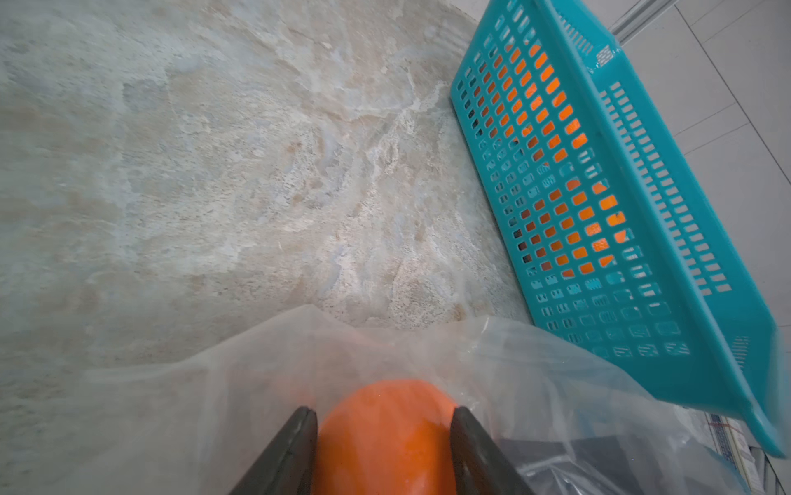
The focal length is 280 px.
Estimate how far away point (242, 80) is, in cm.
16.3
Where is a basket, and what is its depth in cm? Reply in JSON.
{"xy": [635, 281], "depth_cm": 16.4}
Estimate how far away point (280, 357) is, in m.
0.125
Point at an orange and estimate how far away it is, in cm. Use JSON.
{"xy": [383, 449], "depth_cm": 7.6}
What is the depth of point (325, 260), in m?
0.153
